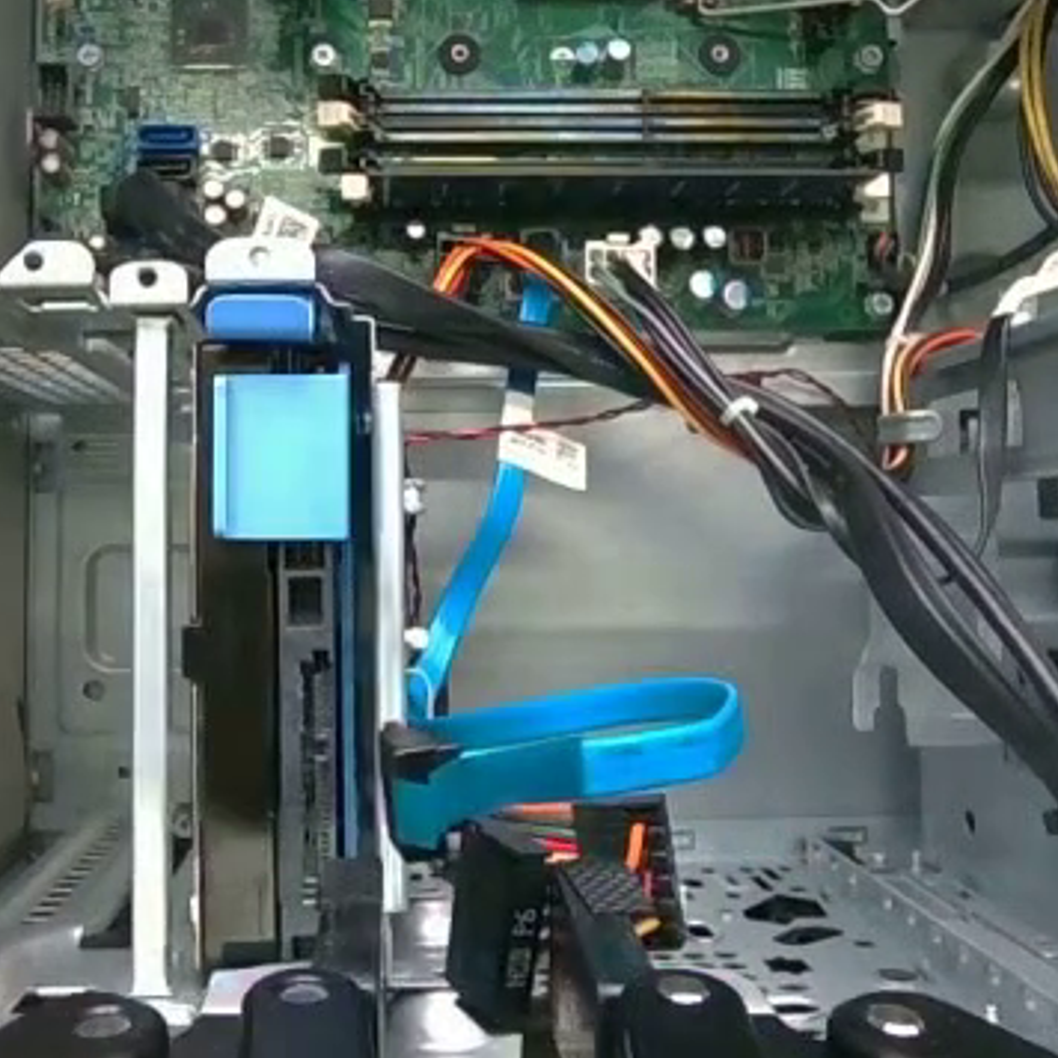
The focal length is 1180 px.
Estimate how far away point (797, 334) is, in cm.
33.9
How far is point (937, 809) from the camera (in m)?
0.319
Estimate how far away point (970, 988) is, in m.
0.231
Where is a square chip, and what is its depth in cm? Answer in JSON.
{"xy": [203, 16], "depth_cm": 33.5}
